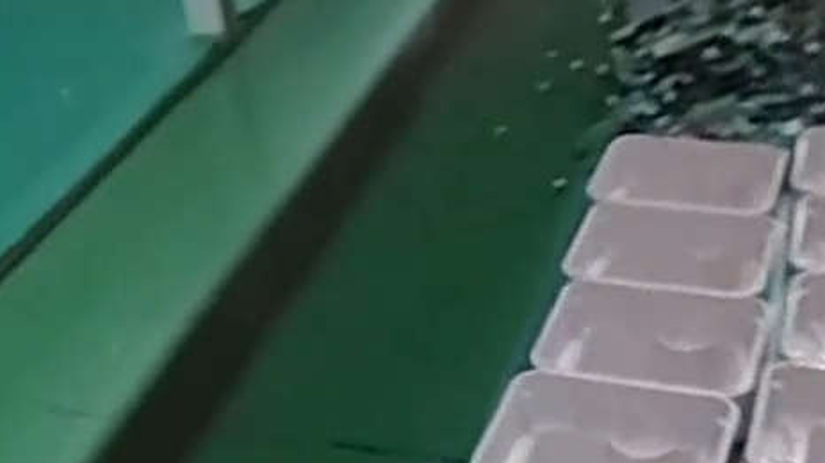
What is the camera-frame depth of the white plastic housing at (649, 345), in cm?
75.4
